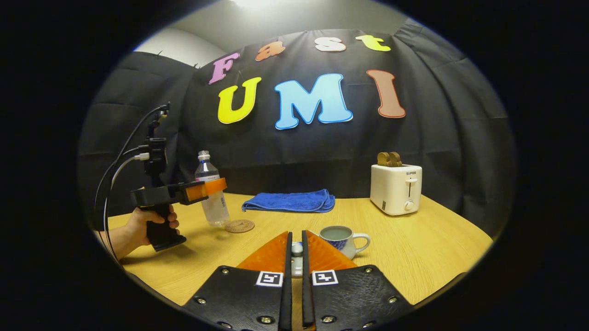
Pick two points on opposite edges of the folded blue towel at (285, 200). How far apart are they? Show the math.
Physical size ≈ 34.8 cm
Edges: (247, 200), (334, 200)
Size in pixels = 334 - 247 = 87 px
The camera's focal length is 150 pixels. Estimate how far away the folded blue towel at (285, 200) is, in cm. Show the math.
Depth = focal length · physical size / size in pixels = 150 · 34.8 / 87 = 60.0 cm
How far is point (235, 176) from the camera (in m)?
0.745
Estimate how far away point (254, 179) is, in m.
0.721
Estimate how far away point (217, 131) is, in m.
0.740
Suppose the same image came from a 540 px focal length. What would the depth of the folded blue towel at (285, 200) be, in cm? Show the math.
Depth = focal length · physical size / size in pixels = 540 · 34.8 / 87 = 216.0 cm
